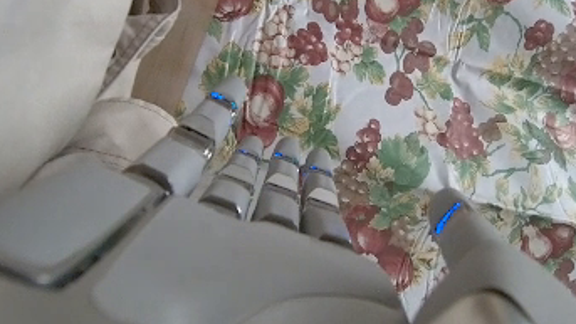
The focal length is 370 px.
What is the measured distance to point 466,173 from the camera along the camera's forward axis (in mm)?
508

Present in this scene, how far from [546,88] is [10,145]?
0.651 meters

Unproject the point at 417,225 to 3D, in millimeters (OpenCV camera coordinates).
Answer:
(186, 83, 520)

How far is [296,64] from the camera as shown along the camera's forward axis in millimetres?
497

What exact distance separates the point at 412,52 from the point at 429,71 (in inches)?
1.46

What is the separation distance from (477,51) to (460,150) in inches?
5.82

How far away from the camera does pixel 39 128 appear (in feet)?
0.482

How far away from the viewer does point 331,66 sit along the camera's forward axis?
506 millimetres

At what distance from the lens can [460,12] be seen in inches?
20.39

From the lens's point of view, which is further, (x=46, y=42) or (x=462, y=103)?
(x=462, y=103)

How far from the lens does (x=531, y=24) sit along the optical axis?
50.6cm

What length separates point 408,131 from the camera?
19.97 inches

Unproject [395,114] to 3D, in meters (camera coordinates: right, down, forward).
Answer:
(0.155, -0.063, 0.511)

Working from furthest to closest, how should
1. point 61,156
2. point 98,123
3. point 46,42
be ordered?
point 98,123 > point 61,156 > point 46,42

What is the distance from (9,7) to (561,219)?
2.054ft

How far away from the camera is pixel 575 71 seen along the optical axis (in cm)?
52.0

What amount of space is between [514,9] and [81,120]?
57.1cm

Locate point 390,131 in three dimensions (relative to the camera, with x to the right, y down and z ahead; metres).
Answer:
(0.144, -0.040, 0.502)

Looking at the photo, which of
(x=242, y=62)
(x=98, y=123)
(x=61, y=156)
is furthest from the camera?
(x=242, y=62)

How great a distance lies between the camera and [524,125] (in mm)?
532

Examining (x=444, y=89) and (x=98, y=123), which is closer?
(x=98, y=123)

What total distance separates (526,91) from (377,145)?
274 millimetres

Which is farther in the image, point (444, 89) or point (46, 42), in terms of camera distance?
point (444, 89)
